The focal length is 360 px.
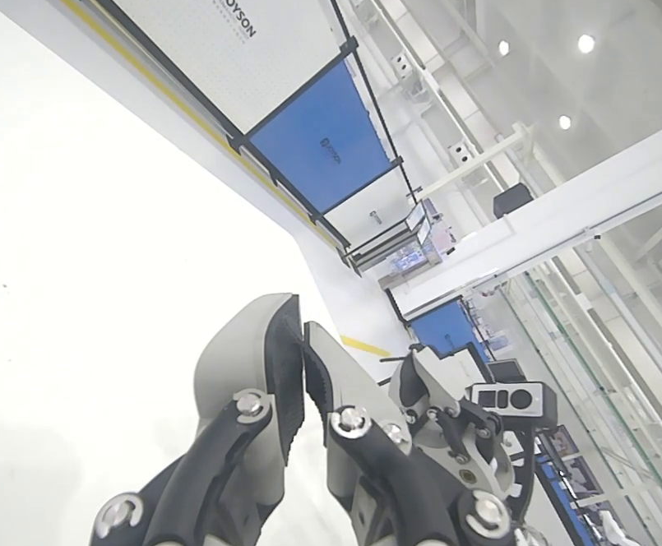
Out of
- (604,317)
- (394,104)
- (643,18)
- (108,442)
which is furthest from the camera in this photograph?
(394,104)

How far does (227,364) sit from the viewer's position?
0.315 ft

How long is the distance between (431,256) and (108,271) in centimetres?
336.8

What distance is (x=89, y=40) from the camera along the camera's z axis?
141.7 centimetres

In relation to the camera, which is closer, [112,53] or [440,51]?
[112,53]

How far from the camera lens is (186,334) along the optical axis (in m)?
0.330

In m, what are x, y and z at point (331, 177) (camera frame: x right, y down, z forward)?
(-0.016, -0.638, 2.616)

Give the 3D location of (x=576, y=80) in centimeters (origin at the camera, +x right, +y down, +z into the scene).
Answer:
(231.2, -181.1, 398.2)

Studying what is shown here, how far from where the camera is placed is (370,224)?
3165mm

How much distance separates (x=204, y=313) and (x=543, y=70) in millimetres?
4997

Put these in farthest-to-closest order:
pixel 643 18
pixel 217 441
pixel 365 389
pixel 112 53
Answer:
pixel 643 18, pixel 112 53, pixel 365 389, pixel 217 441

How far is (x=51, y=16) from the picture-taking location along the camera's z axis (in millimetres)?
1295

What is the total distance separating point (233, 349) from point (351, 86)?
7.674 feet

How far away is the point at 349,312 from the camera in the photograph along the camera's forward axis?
8.423 ft

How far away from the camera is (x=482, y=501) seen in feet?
0.230

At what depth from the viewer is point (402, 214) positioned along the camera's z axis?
320.6 cm

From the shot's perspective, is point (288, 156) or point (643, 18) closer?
point (288, 156)

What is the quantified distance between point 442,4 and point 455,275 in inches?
157.95

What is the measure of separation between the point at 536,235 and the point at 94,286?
3.289m

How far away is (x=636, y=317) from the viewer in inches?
160.01

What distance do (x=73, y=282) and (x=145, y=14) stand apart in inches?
72.83

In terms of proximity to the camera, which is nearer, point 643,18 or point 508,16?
point 643,18

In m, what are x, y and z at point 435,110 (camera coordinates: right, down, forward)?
(1.289, -2.019, 5.065)
